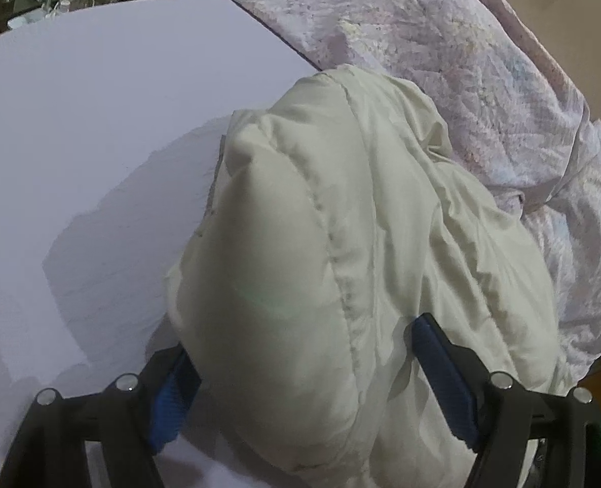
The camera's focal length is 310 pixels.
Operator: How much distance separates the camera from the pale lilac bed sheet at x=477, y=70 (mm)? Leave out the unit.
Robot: 316
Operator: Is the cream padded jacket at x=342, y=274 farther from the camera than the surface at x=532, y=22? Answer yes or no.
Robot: No.
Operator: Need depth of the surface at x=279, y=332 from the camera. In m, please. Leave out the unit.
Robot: 0.07
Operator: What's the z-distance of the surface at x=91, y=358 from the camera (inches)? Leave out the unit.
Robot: 4
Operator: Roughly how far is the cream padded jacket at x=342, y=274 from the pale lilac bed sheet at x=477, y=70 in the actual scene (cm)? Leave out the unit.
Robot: 40
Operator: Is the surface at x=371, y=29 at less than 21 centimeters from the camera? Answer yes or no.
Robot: No.
